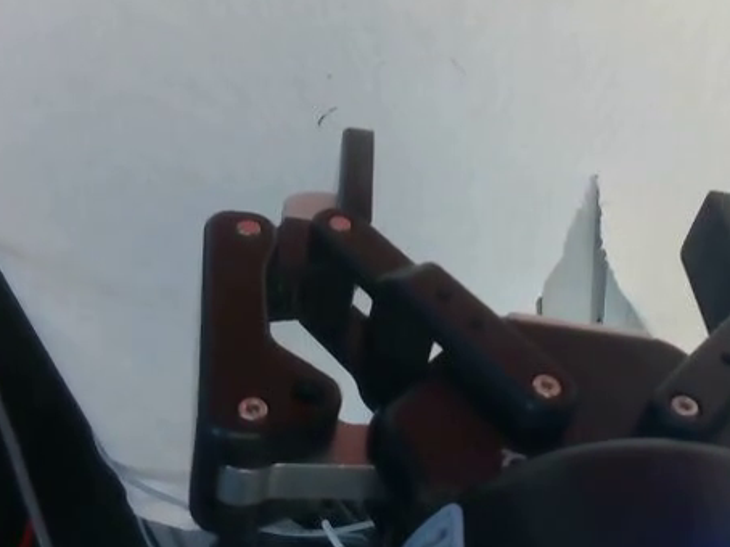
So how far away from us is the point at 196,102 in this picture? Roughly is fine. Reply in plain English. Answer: From the lens, the point at 196,102 is about 54 cm away.
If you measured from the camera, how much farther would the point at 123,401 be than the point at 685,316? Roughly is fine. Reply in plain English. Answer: The point at 123,401 is more remote from the camera than the point at 685,316 by 11 cm.
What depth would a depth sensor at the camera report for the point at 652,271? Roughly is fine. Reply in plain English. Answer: The image puts the point at 652,271 at a depth of 60 cm.
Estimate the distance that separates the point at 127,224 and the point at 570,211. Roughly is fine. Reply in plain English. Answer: The distance from the point at 127,224 to the point at 570,211 is 27 cm.
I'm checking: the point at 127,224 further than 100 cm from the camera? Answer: no
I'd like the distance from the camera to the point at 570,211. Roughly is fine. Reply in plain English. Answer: The point at 570,211 has a depth from the camera of 57 cm.
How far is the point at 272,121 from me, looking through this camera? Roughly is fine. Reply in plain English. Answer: The distance from the camera to the point at 272,121 is 54 cm.
